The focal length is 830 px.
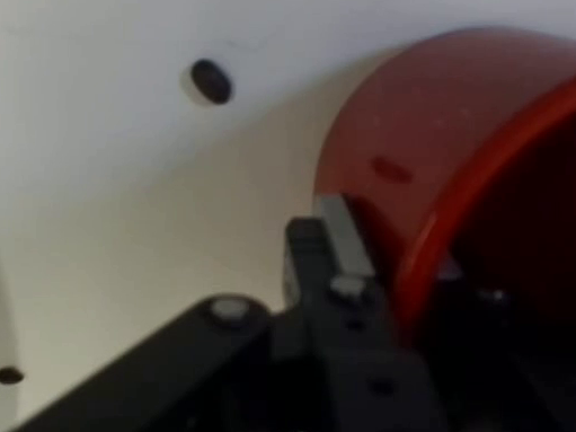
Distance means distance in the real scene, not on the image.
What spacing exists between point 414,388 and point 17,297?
0.153 m

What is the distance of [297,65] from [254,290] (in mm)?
65

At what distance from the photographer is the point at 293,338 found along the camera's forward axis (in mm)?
123

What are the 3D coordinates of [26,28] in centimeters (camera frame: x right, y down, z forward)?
(-6.3, -4.5, 19.3)

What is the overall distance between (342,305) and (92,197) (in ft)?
0.349

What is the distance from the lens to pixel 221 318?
0.395ft

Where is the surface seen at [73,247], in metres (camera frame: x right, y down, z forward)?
(-0.058, 0.009, 0.220)

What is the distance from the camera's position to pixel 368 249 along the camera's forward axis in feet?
0.487

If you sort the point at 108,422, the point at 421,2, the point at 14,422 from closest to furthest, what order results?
the point at 108,422
the point at 421,2
the point at 14,422

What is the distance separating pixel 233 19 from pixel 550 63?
3.15 inches

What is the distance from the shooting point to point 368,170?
0.547 feet

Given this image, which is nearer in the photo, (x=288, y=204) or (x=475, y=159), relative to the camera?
(x=475, y=159)

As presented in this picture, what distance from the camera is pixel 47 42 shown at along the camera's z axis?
0.195 meters

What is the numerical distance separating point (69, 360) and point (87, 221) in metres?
0.045

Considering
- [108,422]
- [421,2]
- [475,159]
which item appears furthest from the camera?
[421,2]

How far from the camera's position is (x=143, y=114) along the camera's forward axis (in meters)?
0.205

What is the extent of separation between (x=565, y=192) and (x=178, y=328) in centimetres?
13.6

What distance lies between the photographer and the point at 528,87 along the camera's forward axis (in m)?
0.134

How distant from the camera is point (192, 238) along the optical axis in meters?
0.221

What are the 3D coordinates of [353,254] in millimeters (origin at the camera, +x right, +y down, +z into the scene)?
(11, 6, 145)

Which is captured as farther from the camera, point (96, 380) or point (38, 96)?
point (38, 96)

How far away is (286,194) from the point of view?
0.713 ft

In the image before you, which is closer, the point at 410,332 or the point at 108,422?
the point at 108,422
